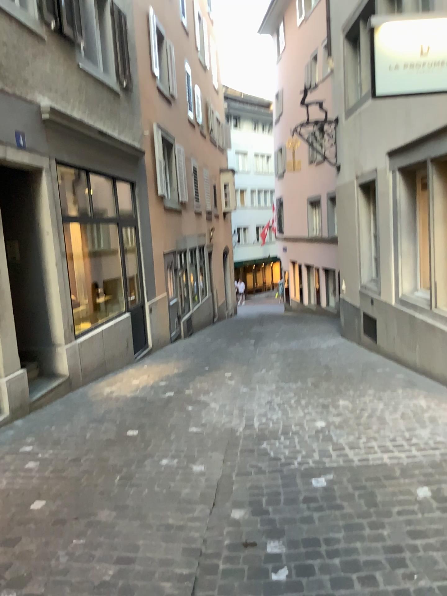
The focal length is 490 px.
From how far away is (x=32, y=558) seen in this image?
7.54ft

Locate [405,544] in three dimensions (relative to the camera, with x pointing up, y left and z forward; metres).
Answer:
(-1.15, -0.83, 2.25)

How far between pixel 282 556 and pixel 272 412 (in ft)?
7.33

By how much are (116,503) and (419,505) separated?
5.46 ft

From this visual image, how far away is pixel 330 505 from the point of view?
8.74ft

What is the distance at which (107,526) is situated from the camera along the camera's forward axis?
2580 millimetres

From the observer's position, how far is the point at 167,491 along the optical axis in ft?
9.72

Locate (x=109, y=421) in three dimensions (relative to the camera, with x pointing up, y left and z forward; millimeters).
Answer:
(-1149, 1000, 4359)

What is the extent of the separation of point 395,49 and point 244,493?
338 cm

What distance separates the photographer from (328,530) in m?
2.42

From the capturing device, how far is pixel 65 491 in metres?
3.01

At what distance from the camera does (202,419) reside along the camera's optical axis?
14.3 feet

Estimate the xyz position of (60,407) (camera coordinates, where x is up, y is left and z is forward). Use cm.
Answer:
(-116, 162, 492)

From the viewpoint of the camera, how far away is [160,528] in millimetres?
2543

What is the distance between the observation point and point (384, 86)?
3918 mm
